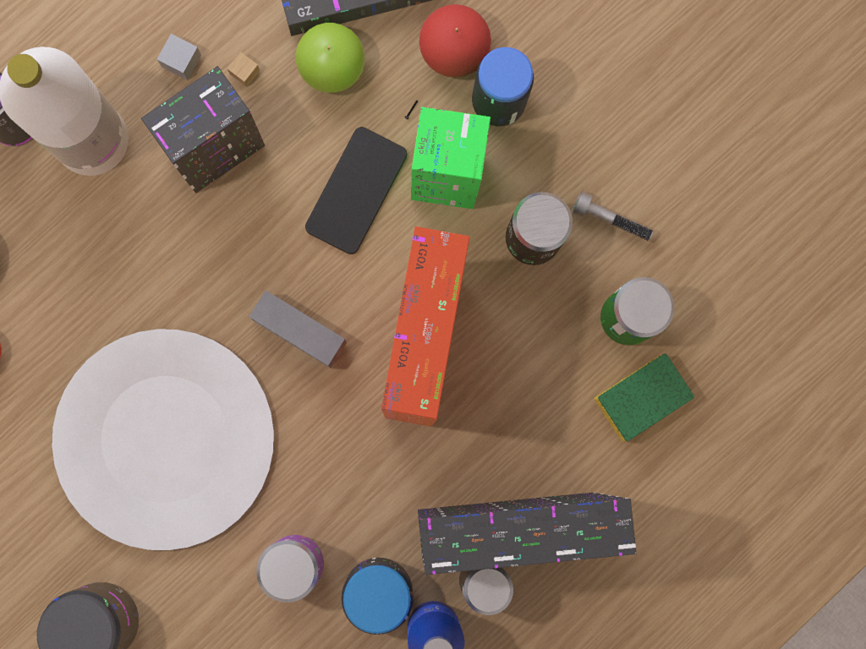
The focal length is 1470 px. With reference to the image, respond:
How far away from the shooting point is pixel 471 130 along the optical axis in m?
1.550

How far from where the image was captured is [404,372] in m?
1.401

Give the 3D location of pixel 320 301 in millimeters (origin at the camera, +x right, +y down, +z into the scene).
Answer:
(-131, -27, 1715)

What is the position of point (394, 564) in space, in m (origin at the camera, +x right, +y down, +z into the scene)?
(-0.043, 0.268, 1.641)

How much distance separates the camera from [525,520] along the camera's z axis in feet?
4.624

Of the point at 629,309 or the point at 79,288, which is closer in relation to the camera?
the point at 629,309

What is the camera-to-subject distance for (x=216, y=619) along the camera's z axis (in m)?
1.679

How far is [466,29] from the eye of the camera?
1.671 metres

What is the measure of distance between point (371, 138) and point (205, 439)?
1.317ft

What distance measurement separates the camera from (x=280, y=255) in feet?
5.641

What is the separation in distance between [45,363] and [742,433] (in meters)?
0.815

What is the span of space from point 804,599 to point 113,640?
77.9 centimetres

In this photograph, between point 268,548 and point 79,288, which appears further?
point 79,288

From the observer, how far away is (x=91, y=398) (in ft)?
5.542

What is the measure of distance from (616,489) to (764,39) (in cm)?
56.6

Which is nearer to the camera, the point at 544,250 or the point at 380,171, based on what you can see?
the point at 544,250

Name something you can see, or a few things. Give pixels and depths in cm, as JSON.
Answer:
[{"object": "jar", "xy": [377, 596], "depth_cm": 158.8}, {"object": "block", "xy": [178, 57], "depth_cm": 170.4}]

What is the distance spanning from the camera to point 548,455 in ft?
5.591
